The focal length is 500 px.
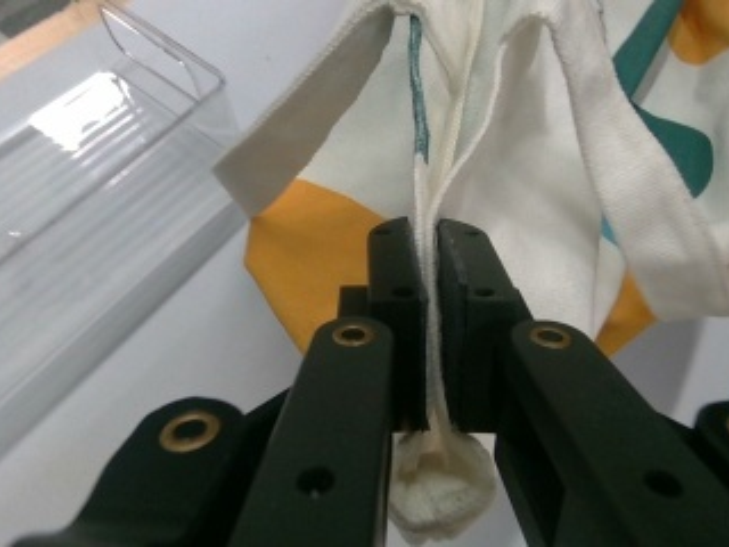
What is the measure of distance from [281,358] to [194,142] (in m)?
0.17

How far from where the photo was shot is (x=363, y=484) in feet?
0.17

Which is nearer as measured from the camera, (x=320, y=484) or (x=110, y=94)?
(x=320, y=484)

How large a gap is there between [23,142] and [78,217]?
0.08 metres

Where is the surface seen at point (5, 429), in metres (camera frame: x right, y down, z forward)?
(-0.177, 0.077, 0.251)

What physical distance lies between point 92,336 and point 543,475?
26.7 centimetres

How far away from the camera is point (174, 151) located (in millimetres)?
332

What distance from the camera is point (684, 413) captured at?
25.2 cm

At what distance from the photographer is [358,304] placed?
9.3cm

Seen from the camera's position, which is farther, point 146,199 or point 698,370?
point 146,199

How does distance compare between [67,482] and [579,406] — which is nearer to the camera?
[579,406]

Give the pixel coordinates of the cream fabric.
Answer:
(500,147)

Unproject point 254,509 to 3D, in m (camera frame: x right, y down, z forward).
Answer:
(-0.011, 0.024, 0.050)

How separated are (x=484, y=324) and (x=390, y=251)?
0.087ft

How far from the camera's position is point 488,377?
85 millimetres

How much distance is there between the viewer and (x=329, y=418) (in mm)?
62

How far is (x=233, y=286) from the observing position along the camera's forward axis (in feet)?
0.94

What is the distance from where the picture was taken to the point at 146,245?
299 mm
